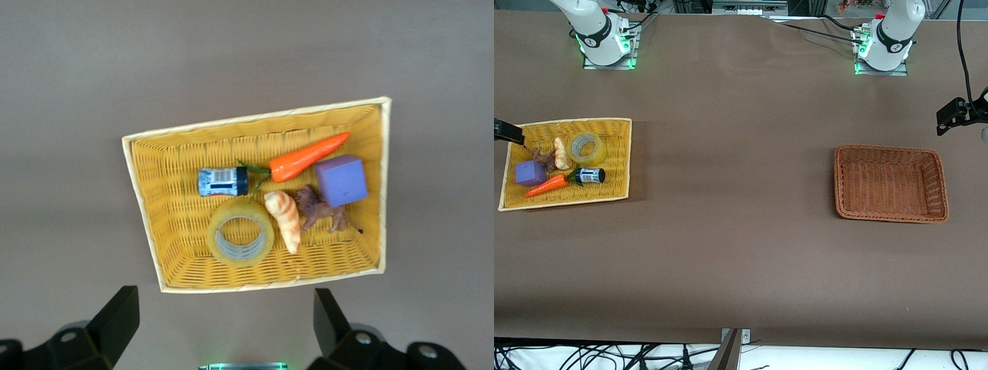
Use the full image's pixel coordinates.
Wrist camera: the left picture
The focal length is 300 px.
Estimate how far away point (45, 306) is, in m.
0.588
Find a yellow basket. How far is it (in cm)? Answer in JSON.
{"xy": [148, 208], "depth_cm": 47.7}
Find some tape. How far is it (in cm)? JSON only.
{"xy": [242, 233], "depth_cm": 54.6}
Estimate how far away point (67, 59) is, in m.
0.457
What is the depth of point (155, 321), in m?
0.603
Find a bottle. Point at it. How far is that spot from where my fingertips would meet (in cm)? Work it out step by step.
Where the fingertips would meet: pixel (229, 294), depth ≈ 16.4 cm
Bottle: pixel (222, 182), depth ≈ 46.9 cm
Ahead = object depth - fingertip depth = 46.9 - 16.4 = 30.5 cm
Right of the fingertips ≈ -3.0 cm
Down from the fingertips ≈ -6.6 cm
Straight-line distance = sqrt(ahead^2 + right^2 + down^2) = sqrt(30.5^2 + (-3.0)^2 + (-6.6)^2) = 31.3 cm
